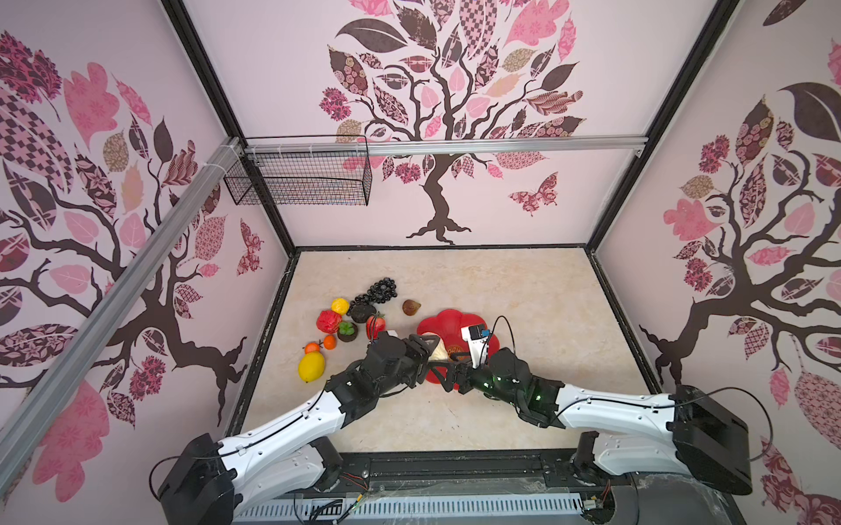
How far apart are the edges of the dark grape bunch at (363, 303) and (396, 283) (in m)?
0.128
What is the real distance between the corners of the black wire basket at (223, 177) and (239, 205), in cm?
7.9
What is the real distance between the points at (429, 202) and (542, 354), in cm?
63.4
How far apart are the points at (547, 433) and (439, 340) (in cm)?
37.6
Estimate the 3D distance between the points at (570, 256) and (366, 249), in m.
0.794
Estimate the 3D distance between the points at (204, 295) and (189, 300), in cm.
4.7
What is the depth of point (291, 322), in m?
1.029
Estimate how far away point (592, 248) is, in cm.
126.6
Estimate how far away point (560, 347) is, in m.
0.969
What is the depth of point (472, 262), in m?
1.201
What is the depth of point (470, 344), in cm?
69.9
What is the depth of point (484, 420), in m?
0.835
